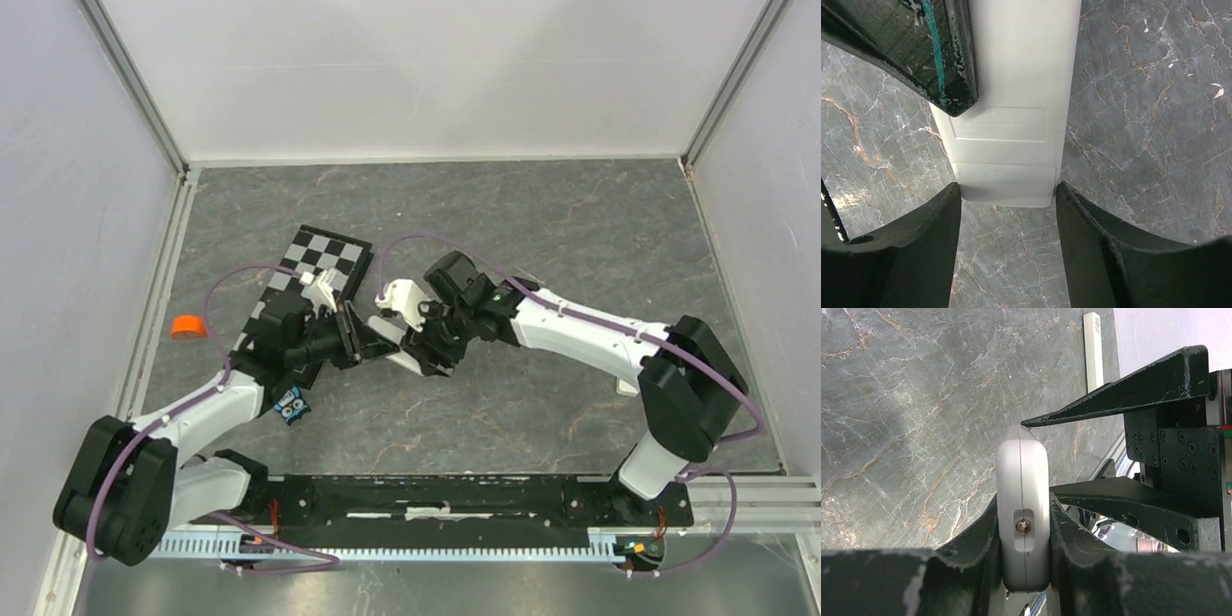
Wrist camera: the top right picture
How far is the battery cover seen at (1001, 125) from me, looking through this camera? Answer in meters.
It's roughly 0.113 m from the lens.

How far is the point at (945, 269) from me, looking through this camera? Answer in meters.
It's roughly 0.107 m from the lens.

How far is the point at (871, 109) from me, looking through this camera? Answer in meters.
It's roughly 0.218 m from the lens.

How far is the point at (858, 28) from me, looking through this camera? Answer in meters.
It's roughly 0.073 m from the lens.

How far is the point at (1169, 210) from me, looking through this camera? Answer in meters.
It's roughly 0.234 m from the lens.

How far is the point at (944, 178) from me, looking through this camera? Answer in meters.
It's roughly 0.231 m from the lens.

